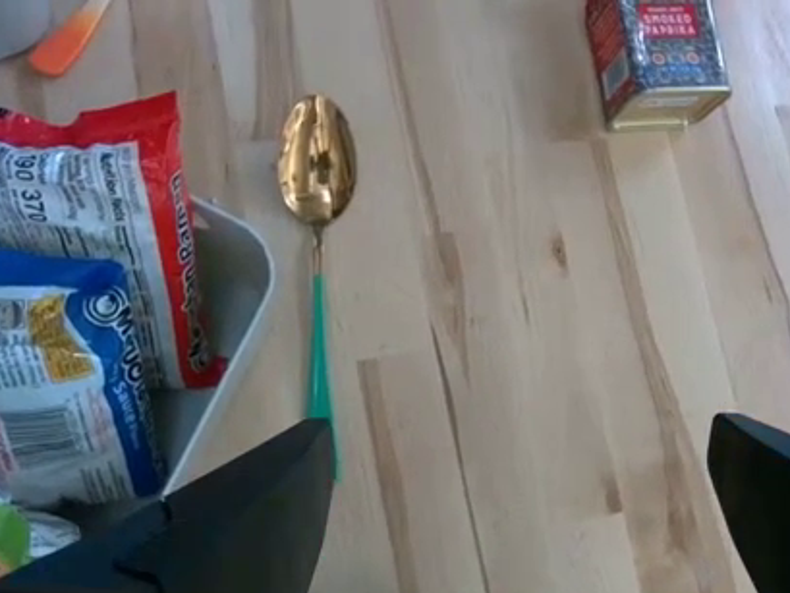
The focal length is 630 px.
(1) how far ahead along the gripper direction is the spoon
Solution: Roughly 24.0 centimetres ahead of the tips.
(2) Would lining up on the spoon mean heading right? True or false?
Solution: False.
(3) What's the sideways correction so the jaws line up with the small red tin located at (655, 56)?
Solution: Estimate: 8.9 centimetres right.
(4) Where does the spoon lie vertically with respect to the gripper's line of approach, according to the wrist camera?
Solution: Nudge it 2.7 centimetres up.
